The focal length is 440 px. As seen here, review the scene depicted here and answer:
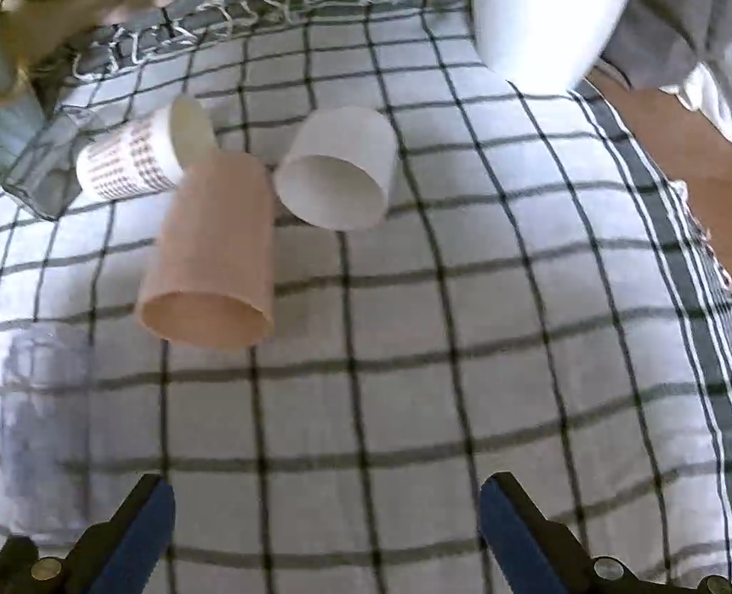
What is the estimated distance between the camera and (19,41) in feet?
0.901

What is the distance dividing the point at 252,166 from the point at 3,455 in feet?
0.883

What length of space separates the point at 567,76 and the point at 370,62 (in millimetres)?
180

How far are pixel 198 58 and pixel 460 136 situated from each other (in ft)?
0.938

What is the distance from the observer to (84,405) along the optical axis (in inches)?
9.24

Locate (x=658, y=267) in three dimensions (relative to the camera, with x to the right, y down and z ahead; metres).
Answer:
(0.213, -0.029, 0.268)

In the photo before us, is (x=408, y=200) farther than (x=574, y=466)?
Yes

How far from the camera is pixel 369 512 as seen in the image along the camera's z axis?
0.680 feet

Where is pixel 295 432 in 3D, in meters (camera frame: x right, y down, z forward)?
(-0.038, 0.073, 0.227)

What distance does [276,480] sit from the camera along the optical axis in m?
0.216

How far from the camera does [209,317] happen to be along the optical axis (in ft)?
0.799

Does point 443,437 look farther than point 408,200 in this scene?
No

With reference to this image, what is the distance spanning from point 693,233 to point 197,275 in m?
0.356

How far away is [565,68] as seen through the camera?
324 millimetres

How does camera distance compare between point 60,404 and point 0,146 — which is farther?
point 0,146

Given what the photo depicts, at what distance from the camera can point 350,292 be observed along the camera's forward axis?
0.263m

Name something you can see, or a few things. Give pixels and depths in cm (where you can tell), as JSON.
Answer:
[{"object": "white pot", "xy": [546, 8]}, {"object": "white cup", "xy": [337, 168], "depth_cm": 24.2}]

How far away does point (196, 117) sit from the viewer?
0.937 ft
